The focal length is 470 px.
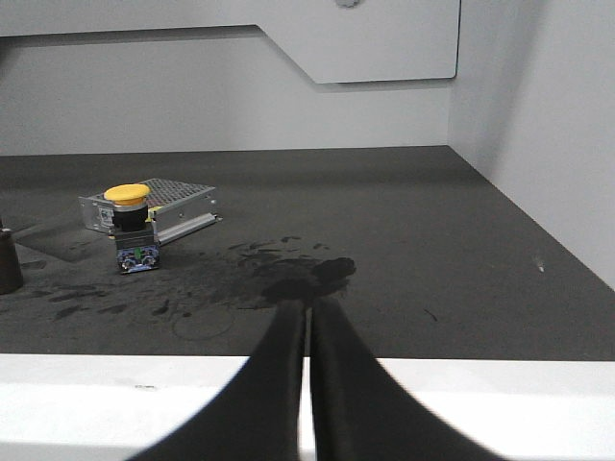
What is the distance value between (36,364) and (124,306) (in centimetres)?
10.5

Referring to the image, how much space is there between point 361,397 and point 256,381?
0.02 metres

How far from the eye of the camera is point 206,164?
2.882 feet

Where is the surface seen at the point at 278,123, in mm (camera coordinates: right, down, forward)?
(-61, -191, 984)

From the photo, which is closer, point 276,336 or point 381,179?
point 276,336

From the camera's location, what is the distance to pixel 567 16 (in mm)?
452

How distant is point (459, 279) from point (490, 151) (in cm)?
34.4

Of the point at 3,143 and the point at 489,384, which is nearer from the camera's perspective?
the point at 489,384

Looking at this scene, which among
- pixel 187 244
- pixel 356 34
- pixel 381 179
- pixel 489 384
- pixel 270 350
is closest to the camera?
pixel 270 350

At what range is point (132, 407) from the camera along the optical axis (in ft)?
0.79

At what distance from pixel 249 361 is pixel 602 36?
433 millimetres

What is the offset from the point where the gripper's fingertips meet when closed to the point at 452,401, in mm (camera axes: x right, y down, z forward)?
(70, 61, 112)

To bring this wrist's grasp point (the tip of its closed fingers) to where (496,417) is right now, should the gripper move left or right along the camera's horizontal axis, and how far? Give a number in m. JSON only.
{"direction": "right", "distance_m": 0.087}

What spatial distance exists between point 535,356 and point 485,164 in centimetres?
45.3

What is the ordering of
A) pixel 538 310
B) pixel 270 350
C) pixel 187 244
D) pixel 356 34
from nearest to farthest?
pixel 270 350
pixel 538 310
pixel 187 244
pixel 356 34

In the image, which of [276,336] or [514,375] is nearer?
[276,336]

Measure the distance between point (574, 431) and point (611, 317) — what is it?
0.16 metres

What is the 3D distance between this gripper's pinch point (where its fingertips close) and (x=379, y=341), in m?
0.21

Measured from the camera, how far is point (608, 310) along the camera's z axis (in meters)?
0.35

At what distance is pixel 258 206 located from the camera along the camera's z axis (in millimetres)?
620

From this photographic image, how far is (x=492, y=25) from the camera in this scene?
674 mm

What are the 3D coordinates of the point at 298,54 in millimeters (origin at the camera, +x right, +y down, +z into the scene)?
(-17, -306, 903)

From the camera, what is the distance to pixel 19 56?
967 mm

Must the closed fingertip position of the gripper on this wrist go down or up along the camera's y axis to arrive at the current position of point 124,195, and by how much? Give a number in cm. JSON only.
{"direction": "up", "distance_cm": 4.7}

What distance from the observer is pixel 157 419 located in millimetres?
235

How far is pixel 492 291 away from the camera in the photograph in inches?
14.94

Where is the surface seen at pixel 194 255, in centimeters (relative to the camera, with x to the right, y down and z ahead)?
(-11.2, 4.1, 47.3)
